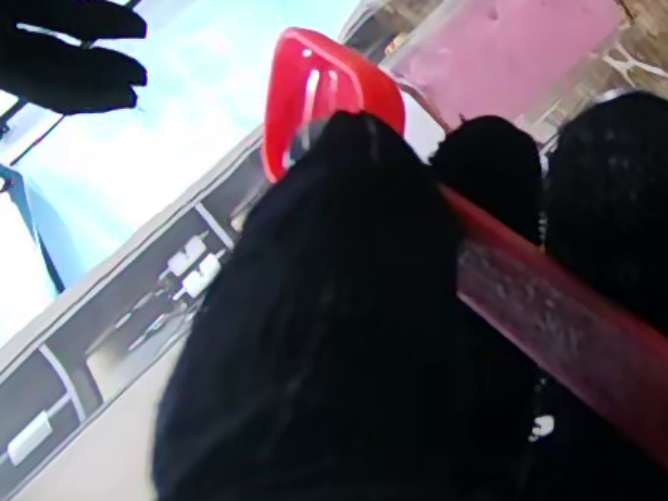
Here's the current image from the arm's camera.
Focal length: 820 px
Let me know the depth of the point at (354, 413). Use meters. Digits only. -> 0.070
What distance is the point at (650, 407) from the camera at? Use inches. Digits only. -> 3.4
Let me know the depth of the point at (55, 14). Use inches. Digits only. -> 16.9
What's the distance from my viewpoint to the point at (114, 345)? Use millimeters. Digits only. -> 1222
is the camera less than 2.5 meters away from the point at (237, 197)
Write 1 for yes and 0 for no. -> 1
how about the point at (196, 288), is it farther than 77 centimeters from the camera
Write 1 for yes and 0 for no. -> 1
